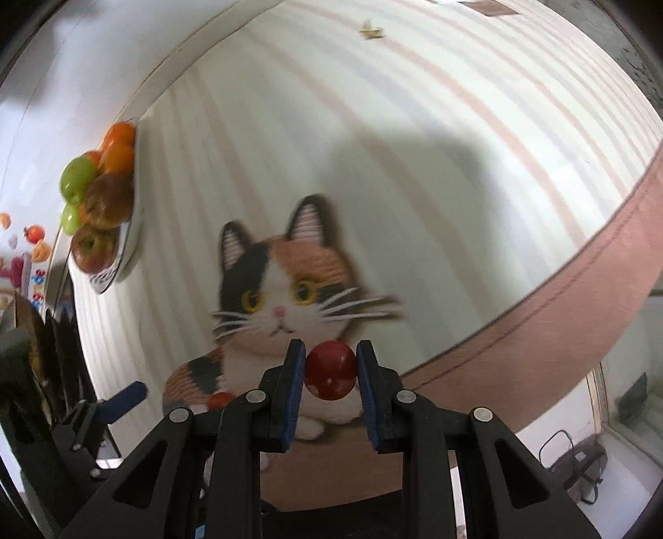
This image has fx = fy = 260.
nearer the camera? the surface at (362,365) or the surface at (209,233)
Answer: surface at (362,365)
Which of the surface at (190,347) and the small round glossy red fruit @ (330,370) is the camera farther from?
Answer: surface at (190,347)
From the camera's viewpoint, is the surface at (391,135) closer in than the surface at (197,142)?
Answer: Yep.
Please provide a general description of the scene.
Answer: A black gripper is positioned above a table with a pale striped covering and a pinkish-brown border decorated with a calico cat. A dish of assorted fruit rests near the left edge of the table. Parts of a light-coloured floor and a dark bag are visible beyond the table.
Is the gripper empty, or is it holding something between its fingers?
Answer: The gripper is holding a small round red object between its fingers.
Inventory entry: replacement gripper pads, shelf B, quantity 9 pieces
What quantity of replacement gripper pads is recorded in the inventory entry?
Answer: The recorded quantity is 9 pieces.
How much distance separates the camera from the surface at (403,321) in m? Number only.
Answer: 0.139
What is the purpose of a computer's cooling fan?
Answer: A cooling fan moves air through the computer to prevent its components from overheating.
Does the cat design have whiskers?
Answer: Yes, it has white whiskers.
